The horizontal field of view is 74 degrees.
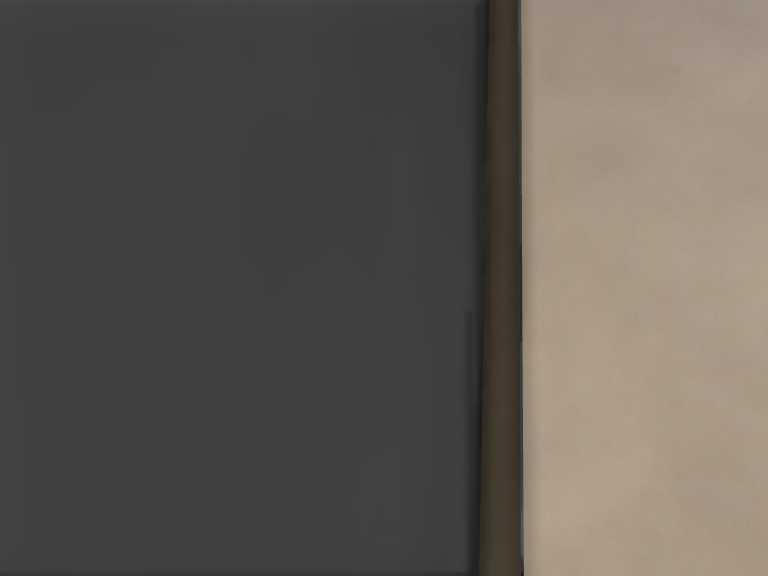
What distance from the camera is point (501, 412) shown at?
1089mm

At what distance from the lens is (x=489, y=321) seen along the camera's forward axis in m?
1.16

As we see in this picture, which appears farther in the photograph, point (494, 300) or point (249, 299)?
point (494, 300)

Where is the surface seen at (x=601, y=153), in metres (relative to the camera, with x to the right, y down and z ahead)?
(0.524, -0.324, 1.217)

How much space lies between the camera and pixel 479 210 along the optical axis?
1.05 meters

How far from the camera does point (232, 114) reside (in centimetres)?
14.6

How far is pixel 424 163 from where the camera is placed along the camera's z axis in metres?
0.44

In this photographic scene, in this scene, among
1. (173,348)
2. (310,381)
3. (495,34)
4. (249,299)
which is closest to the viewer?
(173,348)

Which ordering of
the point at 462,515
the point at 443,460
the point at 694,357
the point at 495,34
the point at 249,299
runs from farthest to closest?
the point at 495,34 → the point at 694,357 → the point at 462,515 → the point at 443,460 → the point at 249,299

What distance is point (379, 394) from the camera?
0.976 feet

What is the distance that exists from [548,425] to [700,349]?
0.34m

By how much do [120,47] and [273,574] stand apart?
0.16 m

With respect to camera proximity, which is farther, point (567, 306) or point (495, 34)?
point (495, 34)

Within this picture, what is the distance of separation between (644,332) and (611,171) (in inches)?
15.43

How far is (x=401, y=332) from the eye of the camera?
1.160 ft

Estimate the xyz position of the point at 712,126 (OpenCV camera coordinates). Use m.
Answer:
(0.761, -0.374, 1.170)

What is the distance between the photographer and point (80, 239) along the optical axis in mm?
95

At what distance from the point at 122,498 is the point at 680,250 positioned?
1225mm

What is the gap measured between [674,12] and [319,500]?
1.54m

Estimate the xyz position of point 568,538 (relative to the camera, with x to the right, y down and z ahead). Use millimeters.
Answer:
(360, 489, 986)

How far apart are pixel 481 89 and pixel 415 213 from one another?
2.753 feet

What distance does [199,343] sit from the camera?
131 millimetres

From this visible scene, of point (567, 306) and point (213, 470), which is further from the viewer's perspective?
point (567, 306)
